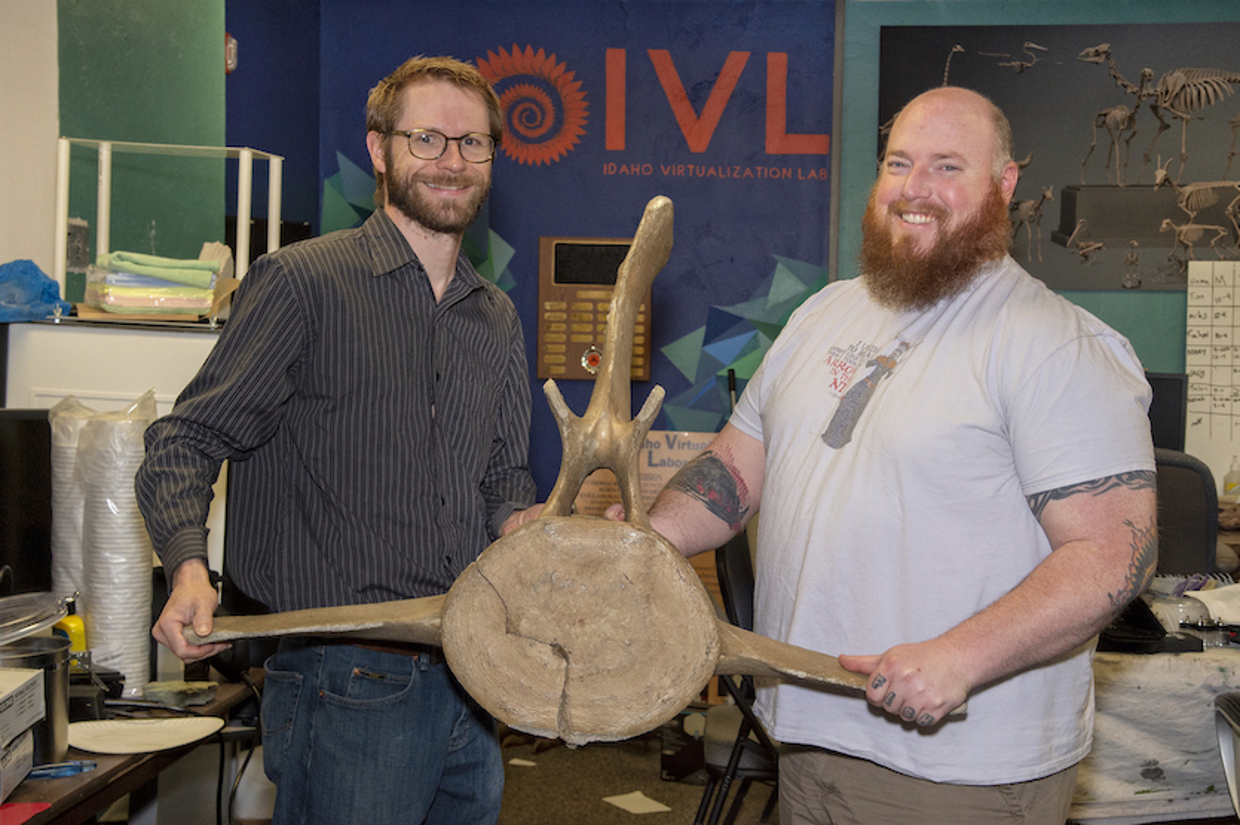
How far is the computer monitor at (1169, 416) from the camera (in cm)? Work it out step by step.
Opposite edges: (1166, 373), (1163, 448)
Physical size ~ 25.8 cm
Apparent size = sqrt((1166 - 1163)**2 + (448 - 373)**2) = 75 px
Focal length ~ 1020 px
Distance = focal length * physical size / apparent size = 1020 * 25.8 / 75 = 350.9 cm
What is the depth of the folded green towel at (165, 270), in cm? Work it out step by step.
Opposite edges: (96, 262), (217, 275)
Physical size ~ 28.4 cm
Apparent size = sqrt((217 - 96)**2 + (275 - 262)**2) = 122 px
Distance = focal length * physical size / apparent size = 1020 * 28.4 / 122 = 237.4 cm
